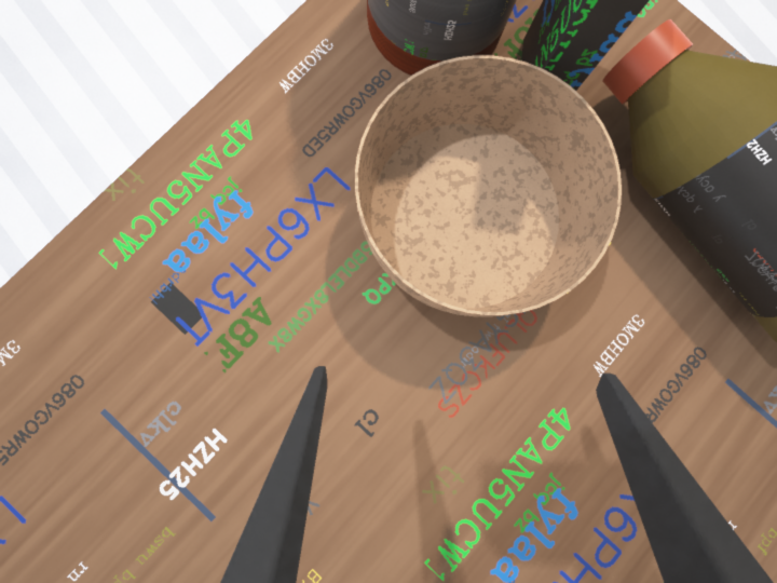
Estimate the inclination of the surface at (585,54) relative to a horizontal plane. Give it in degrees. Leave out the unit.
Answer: 90
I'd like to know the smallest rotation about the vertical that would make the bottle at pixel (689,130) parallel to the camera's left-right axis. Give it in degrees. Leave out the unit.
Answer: 52
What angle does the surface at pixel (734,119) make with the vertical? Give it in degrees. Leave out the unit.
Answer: 64
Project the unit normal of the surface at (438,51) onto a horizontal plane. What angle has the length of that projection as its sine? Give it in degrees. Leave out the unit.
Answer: 90
